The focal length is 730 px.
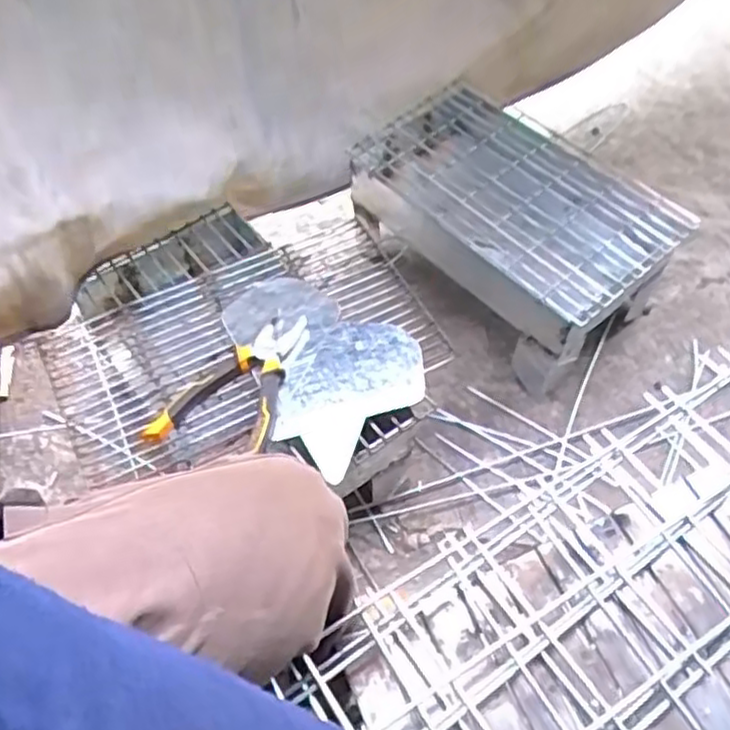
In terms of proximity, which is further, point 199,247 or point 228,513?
point 199,247

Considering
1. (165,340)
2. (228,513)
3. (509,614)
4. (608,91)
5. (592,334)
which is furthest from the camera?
(608,91)

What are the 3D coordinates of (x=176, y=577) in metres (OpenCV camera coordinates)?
(-0.077, 0.087, 0.296)

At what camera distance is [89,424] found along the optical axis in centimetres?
88.6

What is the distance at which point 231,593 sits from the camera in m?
0.30

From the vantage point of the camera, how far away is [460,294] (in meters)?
1.02

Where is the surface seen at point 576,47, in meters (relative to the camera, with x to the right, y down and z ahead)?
(0.322, -0.483, 1.105)

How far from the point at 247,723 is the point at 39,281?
2.044ft

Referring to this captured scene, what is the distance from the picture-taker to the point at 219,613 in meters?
0.30

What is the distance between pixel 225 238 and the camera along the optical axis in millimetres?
906

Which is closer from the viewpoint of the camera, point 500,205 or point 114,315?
point 114,315

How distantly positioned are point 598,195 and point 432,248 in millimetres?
217

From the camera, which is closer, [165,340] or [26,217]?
[26,217]

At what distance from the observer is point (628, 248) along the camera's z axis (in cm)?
86.5

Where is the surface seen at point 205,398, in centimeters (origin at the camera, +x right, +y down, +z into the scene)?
(-15.6, 3.3, 70.9)

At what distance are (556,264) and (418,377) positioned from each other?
9.25 inches

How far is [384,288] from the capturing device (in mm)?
793

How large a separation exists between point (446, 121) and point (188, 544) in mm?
805

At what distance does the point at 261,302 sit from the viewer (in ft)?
2.58

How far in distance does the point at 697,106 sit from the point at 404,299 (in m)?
0.79

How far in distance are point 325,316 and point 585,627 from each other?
1.466 feet

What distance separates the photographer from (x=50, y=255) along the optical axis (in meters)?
0.73

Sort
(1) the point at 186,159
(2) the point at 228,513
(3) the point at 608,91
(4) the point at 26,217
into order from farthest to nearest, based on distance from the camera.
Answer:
(3) the point at 608,91 > (1) the point at 186,159 > (4) the point at 26,217 > (2) the point at 228,513
